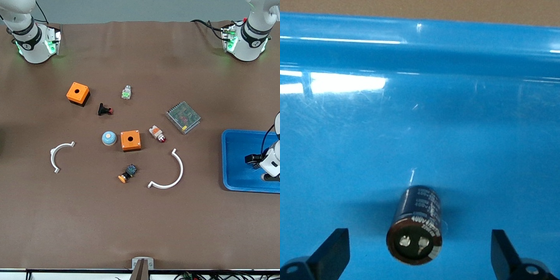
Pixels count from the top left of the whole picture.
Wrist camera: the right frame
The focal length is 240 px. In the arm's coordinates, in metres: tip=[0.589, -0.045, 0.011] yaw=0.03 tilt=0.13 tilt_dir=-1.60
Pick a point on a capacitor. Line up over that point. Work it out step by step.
Capacitor: at (416, 226)
Going straight down, the gripper lands at: (421, 230)
Error right in the picture ≈ 0.001 m
Error up in the picture ≈ 0.030 m
Picture right, in the arm's axes = (cos(yaw), sin(yaw)) = (cos(0.03), sin(0.03)) = (1.000, 0.030)
Picture up, in the arm's axes = (-sin(yaw), cos(yaw)) = (-0.030, 1.000)
Move = error right × picture right + error up × picture up = 0.001 × (1.000, 0.030) + 0.030 × (-0.030, 1.000) = (0.000, 0.030) m
Goal = tip + move = (0.589, -0.045) + (0.000, 0.030) = (0.589, -0.015) m
Distance to move = √(0.000² + 0.030²) = 0.030 m
Lined up before the move (within 0.02 m)? 0.030 ≥ 0.02, so no
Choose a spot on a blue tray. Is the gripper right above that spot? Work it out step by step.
Blue tray: at (533, 125)
Going straight down, the gripper lands at: (421, 230)
Error right in the picture ≈ 0.077 m
Error up in the picture ≈ 0.078 m
Picture right, in the arm's axes = (cos(yaw), sin(yaw)) = (cos(0.03), sin(0.03)) = (1.000, 0.030)
Picture up, in the arm's axes = (-sin(yaw), cos(yaw)) = (-0.030, 1.000)
Move = error right × picture right + error up × picture up = 0.077 × (1.000, 0.030) + 0.078 × (-0.030, 1.000) = (0.075, 0.080) m
Goal = tip + move = (0.589, -0.045) + (0.075, 0.080) = (0.664, 0.035) m
Distance to move = √(0.075² + 0.080²) = 0.110 m
Lined up (within 0.02 m)? 0.110 ≥ 0.02, so no
